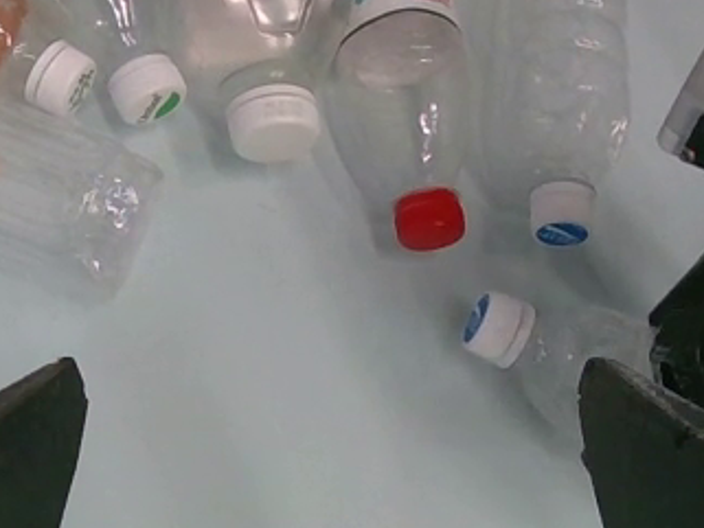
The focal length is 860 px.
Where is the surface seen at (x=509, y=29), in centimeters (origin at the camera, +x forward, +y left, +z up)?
(46.3, -8.4, 12.6)

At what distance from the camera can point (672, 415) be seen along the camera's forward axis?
11.1cm

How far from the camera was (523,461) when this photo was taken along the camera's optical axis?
1.315 feet

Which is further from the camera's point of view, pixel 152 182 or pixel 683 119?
pixel 152 182

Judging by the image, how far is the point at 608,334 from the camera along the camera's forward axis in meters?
0.392

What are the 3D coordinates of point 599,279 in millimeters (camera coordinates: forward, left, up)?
(451, -130, -8)

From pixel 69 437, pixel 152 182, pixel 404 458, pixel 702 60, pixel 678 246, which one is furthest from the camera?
pixel 678 246

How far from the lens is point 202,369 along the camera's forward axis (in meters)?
0.372

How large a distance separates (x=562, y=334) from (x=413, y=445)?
84 mm

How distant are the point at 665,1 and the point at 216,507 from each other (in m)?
0.414

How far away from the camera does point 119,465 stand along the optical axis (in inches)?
13.68

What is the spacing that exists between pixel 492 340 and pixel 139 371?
0.502 feet

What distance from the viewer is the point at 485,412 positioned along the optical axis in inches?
15.90

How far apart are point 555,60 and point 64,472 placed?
1.177 ft

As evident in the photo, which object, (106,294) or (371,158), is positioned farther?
(371,158)

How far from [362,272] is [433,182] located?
5.5cm

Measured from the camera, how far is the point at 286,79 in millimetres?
376

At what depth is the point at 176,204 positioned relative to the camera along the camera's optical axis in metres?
0.396

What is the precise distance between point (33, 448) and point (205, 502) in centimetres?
23.5

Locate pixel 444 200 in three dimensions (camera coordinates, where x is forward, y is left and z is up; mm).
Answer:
(389, -41, 28)

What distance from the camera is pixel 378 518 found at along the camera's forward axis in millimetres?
371

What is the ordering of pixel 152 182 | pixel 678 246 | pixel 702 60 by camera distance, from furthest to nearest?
pixel 678 246, pixel 152 182, pixel 702 60
